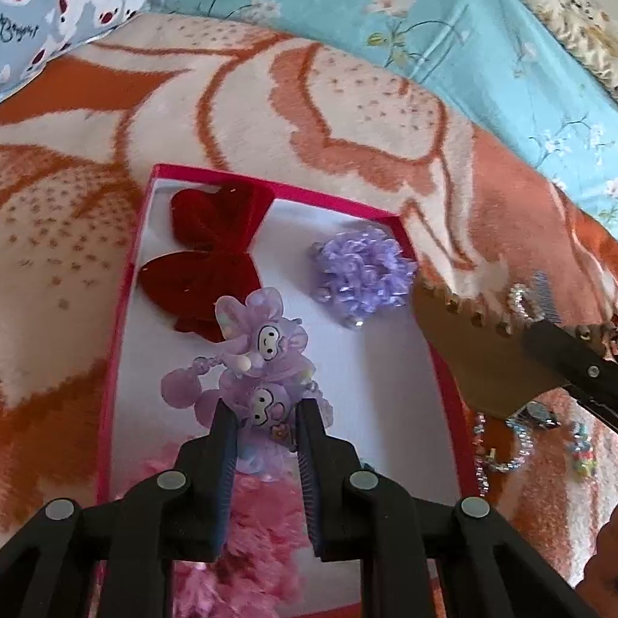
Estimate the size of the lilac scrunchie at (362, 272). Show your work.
Actual size ≈ 6.5 cm
Edges: (341, 231), (379, 311)
Size in the image = sqrt((379 - 341)^2 + (311 - 231)^2) = 89 px
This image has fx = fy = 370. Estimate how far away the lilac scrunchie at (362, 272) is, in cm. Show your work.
Depth = focal length * actual size / size in the image = 370 * 6.5 / 89 = 27.0 cm
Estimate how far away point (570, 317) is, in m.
0.362
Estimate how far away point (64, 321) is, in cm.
19.5
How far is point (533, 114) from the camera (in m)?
0.424
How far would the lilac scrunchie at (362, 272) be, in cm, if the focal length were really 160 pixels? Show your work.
Depth = focal length * actual size / size in the image = 160 * 6.5 / 89 = 11.7 cm
